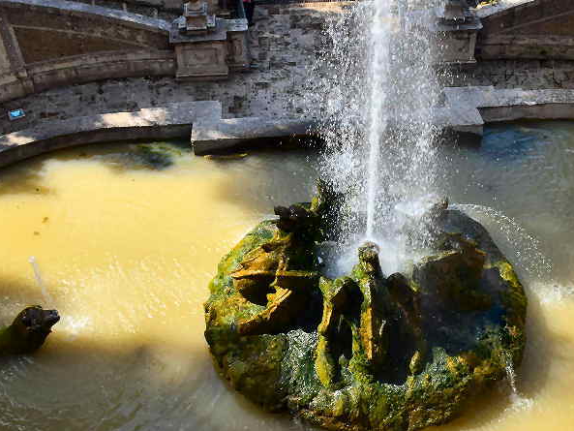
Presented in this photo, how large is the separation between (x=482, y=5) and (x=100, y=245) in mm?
8537

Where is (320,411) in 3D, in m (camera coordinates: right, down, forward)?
(0.37, 2.12, 7.21)

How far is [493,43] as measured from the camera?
12.7 metres

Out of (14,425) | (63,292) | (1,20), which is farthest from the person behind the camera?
(1,20)

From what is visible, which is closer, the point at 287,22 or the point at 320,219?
the point at 320,219

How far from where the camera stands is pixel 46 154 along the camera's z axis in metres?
11.4

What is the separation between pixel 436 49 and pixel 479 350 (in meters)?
7.01

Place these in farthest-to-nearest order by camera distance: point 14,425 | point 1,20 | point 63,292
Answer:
point 1,20 > point 63,292 > point 14,425

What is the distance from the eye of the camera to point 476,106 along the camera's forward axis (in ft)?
37.4

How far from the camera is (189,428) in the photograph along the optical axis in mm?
7369

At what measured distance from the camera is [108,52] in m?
12.5

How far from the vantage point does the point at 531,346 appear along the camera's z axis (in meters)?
8.01

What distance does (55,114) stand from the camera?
40.1 ft

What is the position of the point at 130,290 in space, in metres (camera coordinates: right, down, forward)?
(-2.07, 0.99, 8.96)

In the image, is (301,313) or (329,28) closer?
(301,313)

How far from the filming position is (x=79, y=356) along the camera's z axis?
322 inches

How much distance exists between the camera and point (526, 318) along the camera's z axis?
8.23 m

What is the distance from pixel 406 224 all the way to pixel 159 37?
607 cm

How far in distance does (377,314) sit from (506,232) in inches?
127

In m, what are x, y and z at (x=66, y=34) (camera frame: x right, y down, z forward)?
(-3.94, -3.24, 12.23)

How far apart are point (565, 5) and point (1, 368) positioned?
36.4 ft

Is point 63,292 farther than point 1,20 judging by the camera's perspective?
No

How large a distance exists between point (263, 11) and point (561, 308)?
890 cm
